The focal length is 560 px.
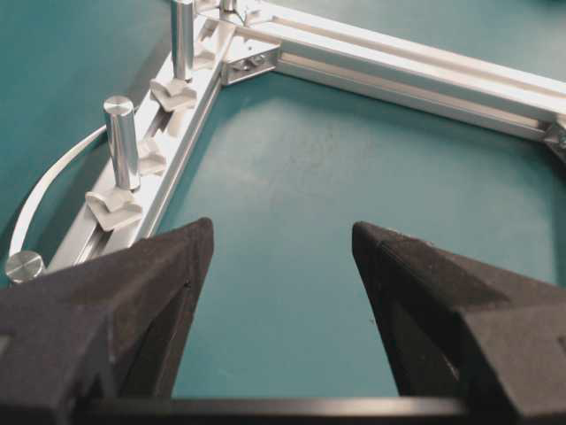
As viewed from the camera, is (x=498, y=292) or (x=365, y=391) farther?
(x=365, y=391)

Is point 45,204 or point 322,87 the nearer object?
point 45,204

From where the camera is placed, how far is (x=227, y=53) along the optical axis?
34.2 cm

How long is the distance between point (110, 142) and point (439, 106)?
0.711 ft

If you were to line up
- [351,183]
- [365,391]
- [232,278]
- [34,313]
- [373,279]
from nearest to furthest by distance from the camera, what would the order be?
1. [34,313]
2. [373,279]
3. [365,391]
4. [232,278]
5. [351,183]

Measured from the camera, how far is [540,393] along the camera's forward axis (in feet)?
0.249

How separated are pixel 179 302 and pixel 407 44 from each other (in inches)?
10.78

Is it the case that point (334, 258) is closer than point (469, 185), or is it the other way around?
point (334, 258)

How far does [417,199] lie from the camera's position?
32.9 cm

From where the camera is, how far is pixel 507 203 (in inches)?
13.27

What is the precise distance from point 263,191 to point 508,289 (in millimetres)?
224

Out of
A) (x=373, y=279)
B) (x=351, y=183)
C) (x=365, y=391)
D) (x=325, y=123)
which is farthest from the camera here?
(x=325, y=123)

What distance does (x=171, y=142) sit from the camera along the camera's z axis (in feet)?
0.945

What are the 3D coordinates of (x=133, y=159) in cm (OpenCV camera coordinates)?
(-6.3, -2.2, 25.3)

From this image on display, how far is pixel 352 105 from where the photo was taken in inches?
14.44

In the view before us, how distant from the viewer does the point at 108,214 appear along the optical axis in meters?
0.255

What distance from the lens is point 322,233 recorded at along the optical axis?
12.07 inches

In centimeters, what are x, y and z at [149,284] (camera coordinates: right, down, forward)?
(-2.5, 1.5, 11.5)

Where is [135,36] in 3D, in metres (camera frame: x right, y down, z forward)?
(-0.092, -0.115, 0.375)

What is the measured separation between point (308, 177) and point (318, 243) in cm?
4.4

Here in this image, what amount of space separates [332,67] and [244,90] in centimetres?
5.9

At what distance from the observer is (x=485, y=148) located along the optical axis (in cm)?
36.1

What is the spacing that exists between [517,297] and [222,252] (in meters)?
0.208
